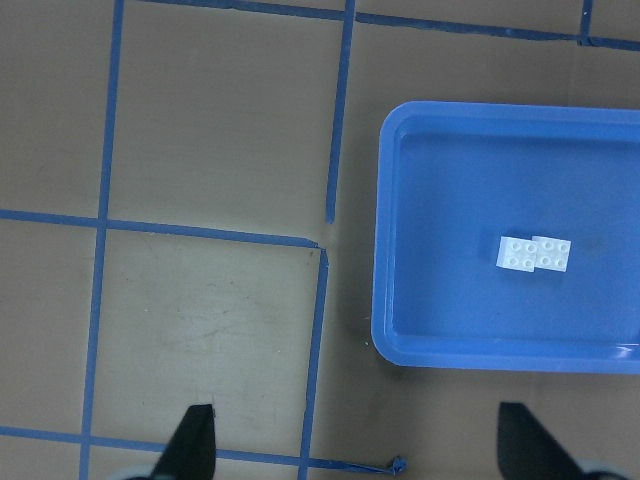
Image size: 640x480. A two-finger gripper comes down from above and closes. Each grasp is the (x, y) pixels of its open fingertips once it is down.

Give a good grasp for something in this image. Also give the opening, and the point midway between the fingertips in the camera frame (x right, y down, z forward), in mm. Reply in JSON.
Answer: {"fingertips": [[527, 279], [531, 226]], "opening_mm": 56, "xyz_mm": [216, 14, 489]}

